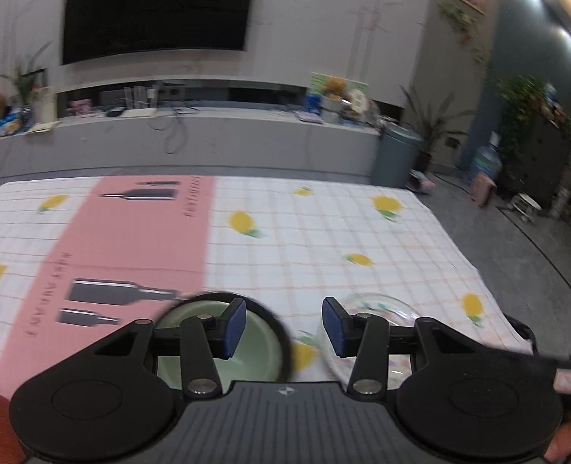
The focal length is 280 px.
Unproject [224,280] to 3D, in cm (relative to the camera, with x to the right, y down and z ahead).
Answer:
(-8.6, 6.9, 39.2)

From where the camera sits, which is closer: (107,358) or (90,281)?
(107,358)

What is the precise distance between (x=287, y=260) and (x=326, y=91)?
1557mm

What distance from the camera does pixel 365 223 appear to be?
1.864 feet

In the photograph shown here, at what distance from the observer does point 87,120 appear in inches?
51.24

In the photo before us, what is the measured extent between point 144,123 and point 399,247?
1.464 metres

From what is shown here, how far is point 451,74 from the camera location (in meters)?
1.672

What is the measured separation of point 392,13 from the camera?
1.379 metres

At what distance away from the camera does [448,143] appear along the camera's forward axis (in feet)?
6.802

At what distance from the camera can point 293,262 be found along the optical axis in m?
0.445

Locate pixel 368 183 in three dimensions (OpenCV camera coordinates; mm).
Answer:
(540, -319, 1761)

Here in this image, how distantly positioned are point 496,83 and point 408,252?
7.872ft

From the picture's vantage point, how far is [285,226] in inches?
20.47

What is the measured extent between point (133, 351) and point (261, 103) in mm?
1850

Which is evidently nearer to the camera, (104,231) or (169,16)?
(104,231)

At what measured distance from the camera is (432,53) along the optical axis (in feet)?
5.158

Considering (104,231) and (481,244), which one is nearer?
(104,231)

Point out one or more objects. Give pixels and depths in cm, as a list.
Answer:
- grey bin (396, 157): 155.1 cm
- grey low cabinet (208, 135): 150.1 cm
- table (322, 242): 49.9 cm
- wall television (152, 19): 113.3 cm
- pink strip (133, 242): 42.1 cm
- pale green bowl (255, 347): 22.5 cm
